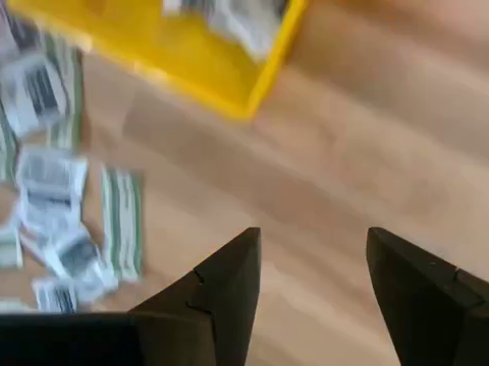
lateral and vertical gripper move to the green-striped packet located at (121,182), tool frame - left 0.129 m; down 0.027 m
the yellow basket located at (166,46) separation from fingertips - 0.175 m
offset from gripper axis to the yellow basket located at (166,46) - left 0.089 m; up 0.064 m
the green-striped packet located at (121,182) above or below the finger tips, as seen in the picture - above
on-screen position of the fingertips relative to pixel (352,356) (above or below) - above
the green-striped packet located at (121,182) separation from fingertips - 0.182 m
